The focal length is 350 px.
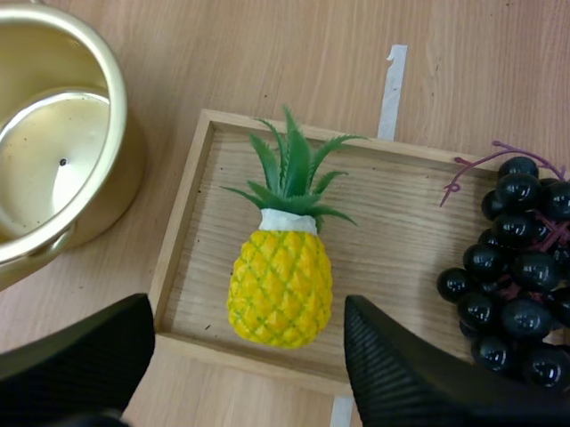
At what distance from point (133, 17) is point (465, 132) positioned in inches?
11.25

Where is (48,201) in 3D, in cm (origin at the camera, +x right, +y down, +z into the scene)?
(-18.1, -1.1, 26.0)

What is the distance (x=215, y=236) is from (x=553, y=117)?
0.833 feet

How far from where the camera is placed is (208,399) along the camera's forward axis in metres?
0.224

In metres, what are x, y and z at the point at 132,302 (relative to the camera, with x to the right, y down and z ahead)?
(-0.047, 0.026, 0.104)

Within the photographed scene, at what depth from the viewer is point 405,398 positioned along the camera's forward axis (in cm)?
6.9

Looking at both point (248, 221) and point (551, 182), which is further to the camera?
point (248, 221)

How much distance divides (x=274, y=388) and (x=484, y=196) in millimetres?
186

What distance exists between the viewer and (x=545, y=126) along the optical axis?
24.5 centimetres

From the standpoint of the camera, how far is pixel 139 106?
0.274m

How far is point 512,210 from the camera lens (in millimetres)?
191

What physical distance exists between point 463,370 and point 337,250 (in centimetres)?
16.3

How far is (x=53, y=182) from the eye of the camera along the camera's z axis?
263 millimetres

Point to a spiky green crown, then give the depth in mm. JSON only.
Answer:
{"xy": [289, 174], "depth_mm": 191}

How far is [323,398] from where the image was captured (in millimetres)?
219

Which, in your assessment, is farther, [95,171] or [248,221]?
[248,221]

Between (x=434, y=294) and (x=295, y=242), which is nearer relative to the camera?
(x=295, y=242)

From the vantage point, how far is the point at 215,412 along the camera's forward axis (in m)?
0.222
